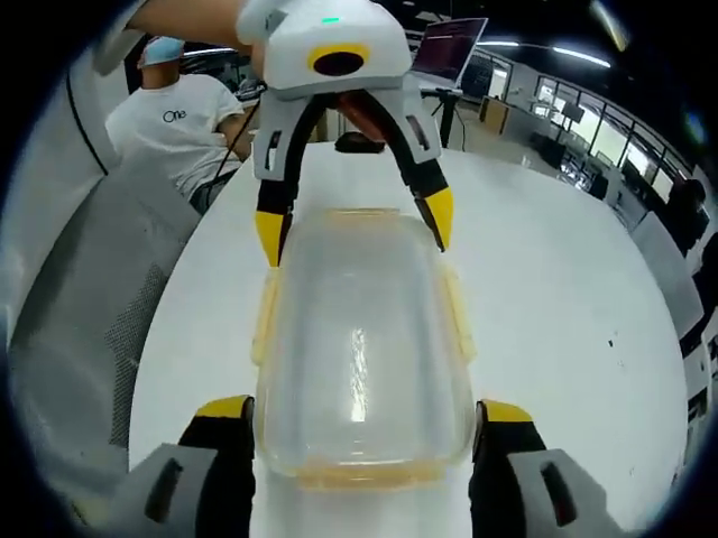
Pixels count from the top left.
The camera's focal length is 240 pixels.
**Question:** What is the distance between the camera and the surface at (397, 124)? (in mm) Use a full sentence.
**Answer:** Measured from the camera, the surface at (397, 124) is 123 mm away.

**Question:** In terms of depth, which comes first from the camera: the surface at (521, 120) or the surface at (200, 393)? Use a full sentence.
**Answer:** Between the surface at (200, 393) and the surface at (521, 120), the nearer to the camera turns out to be the surface at (200, 393).

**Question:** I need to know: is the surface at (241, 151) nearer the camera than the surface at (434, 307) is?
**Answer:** no

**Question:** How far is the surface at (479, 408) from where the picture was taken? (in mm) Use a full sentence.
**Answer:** Seen from the camera, the surface at (479, 408) lies at a depth of 91 mm.

